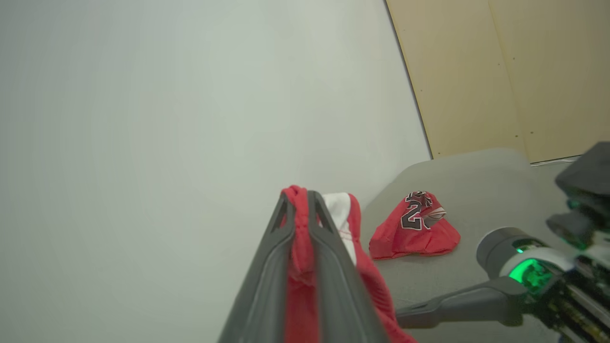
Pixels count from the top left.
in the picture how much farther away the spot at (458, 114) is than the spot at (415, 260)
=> The spot at (458, 114) is more remote from the camera than the spot at (415, 260) by 35.8 inches.
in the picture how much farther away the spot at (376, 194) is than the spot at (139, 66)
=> The spot at (376, 194) is more remote from the camera than the spot at (139, 66) by 23.3 inches.
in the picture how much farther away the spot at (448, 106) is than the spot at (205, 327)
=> The spot at (448, 106) is more remote from the camera than the spot at (205, 327) by 36.9 inches.
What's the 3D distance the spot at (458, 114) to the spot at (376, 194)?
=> The vector from the spot at (458, 114) to the spot at (376, 194) has a length of 33.9 inches.
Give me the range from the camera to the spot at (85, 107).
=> Seen from the camera, the spot at (85, 107) lies at a depth of 14.2 inches.
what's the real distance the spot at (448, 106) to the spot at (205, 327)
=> distance from the spot at (448, 106) to the spot at (205, 327) is roughly 62.4 inches
